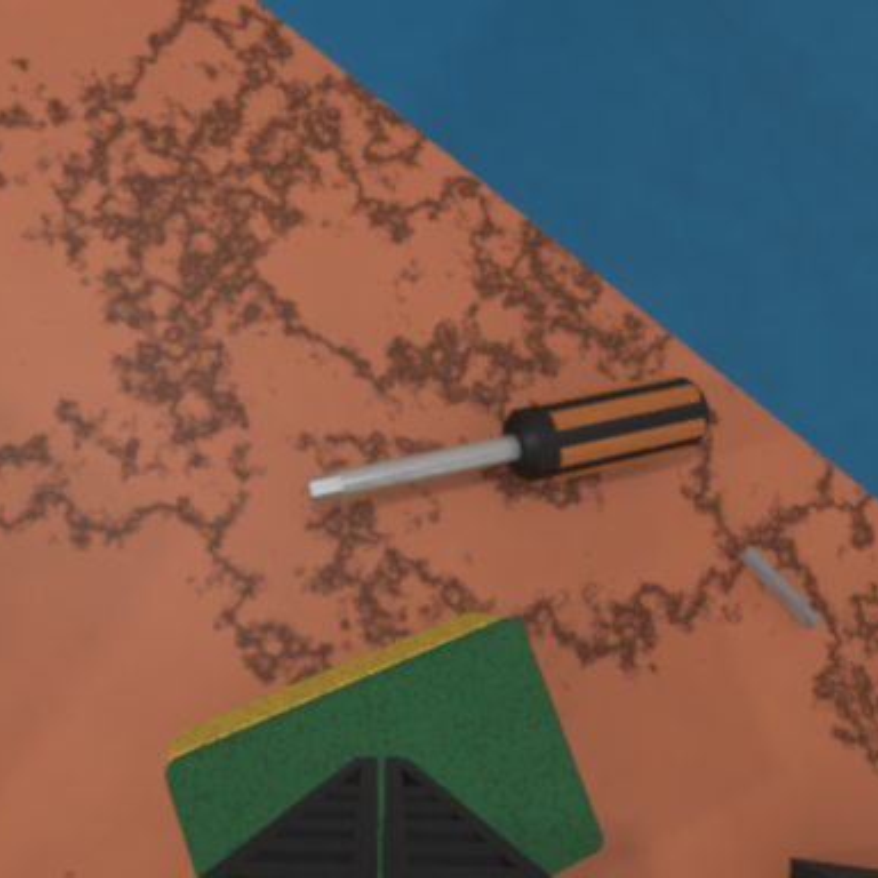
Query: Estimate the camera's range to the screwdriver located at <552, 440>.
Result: around 22.6 cm
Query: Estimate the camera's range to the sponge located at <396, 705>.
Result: around 18.9 cm
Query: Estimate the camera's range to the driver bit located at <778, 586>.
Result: around 25.5 cm
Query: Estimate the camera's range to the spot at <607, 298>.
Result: around 26.9 cm
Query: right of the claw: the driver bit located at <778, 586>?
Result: yes
